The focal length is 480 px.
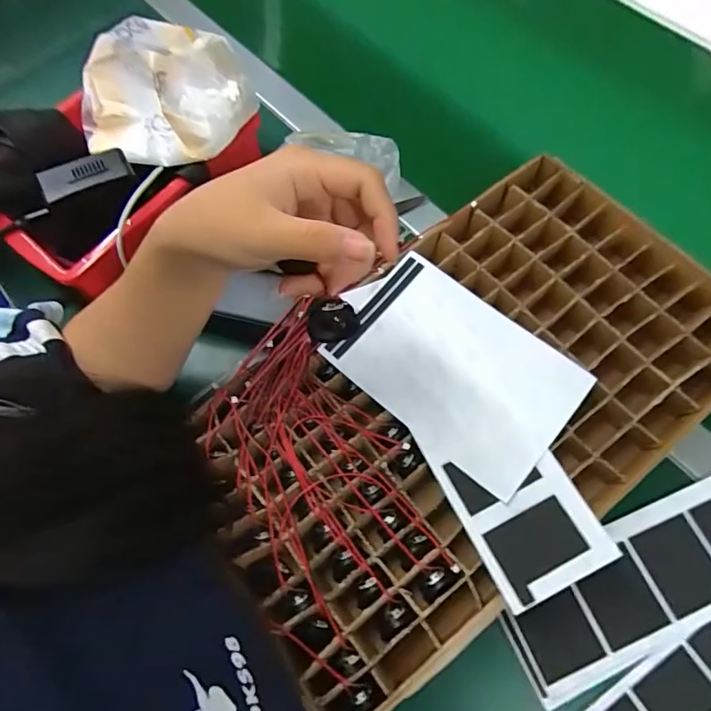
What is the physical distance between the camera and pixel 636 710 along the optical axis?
13.00 inches

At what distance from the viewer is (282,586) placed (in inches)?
13.09

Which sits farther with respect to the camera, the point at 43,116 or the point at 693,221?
the point at 693,221

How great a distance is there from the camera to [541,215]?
43.5cm

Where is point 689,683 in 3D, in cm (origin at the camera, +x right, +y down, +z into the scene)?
(23.1, 22.6, 33.4)

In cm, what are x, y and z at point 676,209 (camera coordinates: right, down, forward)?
(52.8, -24.1, 79.6)

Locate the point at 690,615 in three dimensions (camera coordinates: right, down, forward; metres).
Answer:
(0.241, 0.187, 0.348)

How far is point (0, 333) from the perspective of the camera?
339 mm

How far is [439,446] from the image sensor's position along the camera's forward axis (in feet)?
1.180

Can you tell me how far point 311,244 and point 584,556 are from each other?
10.66 inches

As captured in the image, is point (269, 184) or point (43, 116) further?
point (43, 116)

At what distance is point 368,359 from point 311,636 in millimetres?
203

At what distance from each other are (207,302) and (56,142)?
0.320 meters

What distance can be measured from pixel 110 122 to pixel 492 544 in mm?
502

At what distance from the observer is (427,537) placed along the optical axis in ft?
1.109

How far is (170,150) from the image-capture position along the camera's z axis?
1.435 ft

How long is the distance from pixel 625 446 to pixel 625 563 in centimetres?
8.9

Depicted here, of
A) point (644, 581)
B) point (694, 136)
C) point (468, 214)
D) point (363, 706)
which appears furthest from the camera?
point (694, 136)

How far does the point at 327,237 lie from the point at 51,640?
0.673ft

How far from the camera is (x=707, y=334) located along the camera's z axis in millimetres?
406

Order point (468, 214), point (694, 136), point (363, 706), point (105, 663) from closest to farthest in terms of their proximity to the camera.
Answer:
point (105, 663)
point (363, 706)
point (468, 214)
point (694, 136)

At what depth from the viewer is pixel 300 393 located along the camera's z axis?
37.9 cm

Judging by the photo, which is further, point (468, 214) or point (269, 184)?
point (468, 214)
